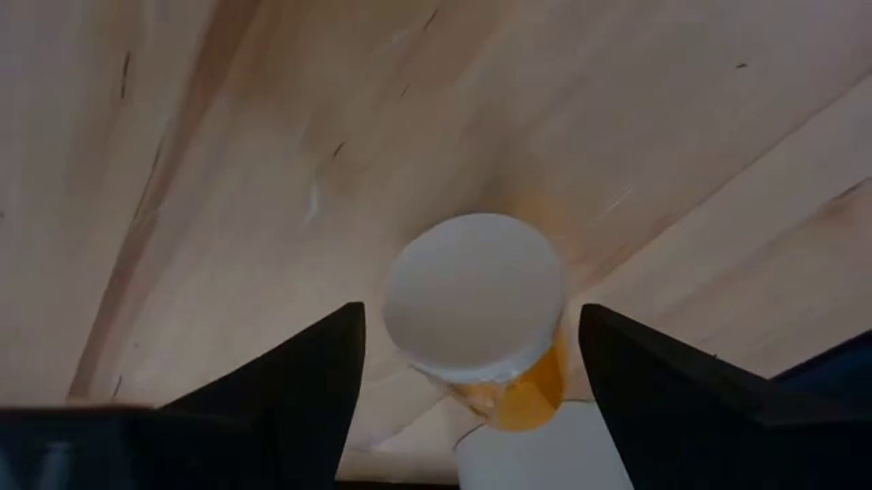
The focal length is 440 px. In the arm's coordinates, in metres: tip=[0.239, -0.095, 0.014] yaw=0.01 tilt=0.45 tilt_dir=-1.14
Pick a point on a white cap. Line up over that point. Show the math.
White cap: at (474, 293)
Going straight down, the gripper lands at: (479, 325)
Gap right in the image ≈ -0.002 m
Gap up in the image ≈ 0.011 m
Image right, in the arm's axes = (cos(yaw), sin(yaw)) = (cos(0.01), sin(0.01)) = (1.000, 0.010)
Image up, in the arm's axes = (-sin(yaw), cos(yaw)) = (-0.010, 1.000)
Move = gap right × image right + gap up × image up = -0.002 × (1.000, 0.010) + 0.011 × (-0.010, 1.000) = (-0.002, 0.011) m
New position = tip + move = (0.239, -0.095) + (-0.002, 0.011) = (0.237, -0.084) m
Distance to move = √((-0.002)² + 0.011²) = 0.011 m
Lined up to begin with (within 0.02 m)? 0.011 < 0.02, so yes
